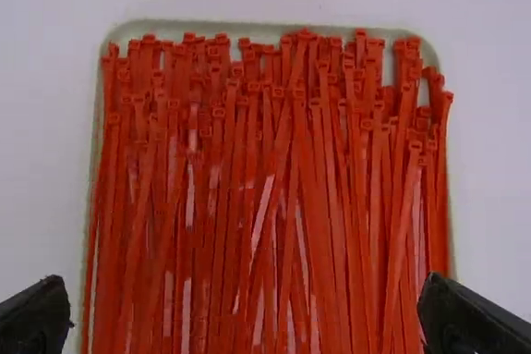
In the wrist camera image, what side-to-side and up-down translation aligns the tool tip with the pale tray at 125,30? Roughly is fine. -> Left by 0.09 metres / up by 0.04 metres.
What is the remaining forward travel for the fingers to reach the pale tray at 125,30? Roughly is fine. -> About 0.22 metres.
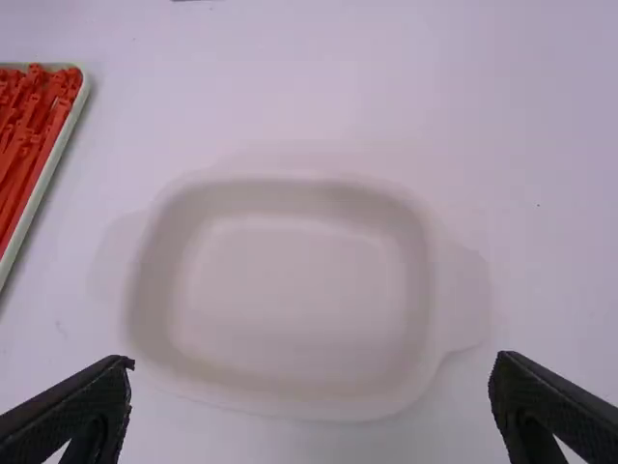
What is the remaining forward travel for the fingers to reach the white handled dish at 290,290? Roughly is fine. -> About 0.15 metres.
